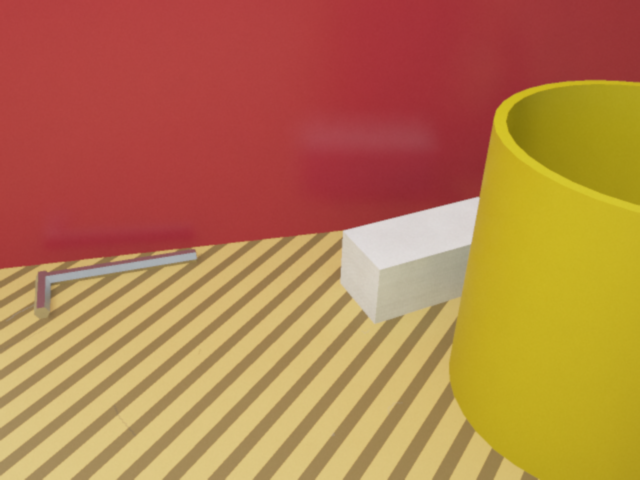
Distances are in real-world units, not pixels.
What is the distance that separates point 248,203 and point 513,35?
12.0 cm

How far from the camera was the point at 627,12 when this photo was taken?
250mm

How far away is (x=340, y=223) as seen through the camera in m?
0.272

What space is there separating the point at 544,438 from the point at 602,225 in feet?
0.211

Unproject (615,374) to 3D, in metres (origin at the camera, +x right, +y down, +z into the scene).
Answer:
(0.067, 0.031, 0.147)

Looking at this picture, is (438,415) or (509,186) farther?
(438,415)

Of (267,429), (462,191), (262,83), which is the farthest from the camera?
(462,191)

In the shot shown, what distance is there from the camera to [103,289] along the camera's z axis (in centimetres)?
23.7

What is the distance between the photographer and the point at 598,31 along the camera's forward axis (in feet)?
0.826

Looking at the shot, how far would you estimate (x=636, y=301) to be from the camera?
135 millimetres

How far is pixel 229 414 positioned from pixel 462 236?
102mm

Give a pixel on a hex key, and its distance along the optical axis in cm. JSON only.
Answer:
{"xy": [101, 272], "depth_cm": 24.1}

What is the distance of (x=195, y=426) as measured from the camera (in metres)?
0.186

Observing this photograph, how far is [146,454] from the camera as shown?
0.177 m

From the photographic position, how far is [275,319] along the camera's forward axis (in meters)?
0.226

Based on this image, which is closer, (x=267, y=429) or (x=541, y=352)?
(x=541, y=352)

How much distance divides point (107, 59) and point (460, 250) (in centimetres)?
13.6

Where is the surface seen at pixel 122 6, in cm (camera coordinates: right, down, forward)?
(-6.3, -7.5, 20.6)
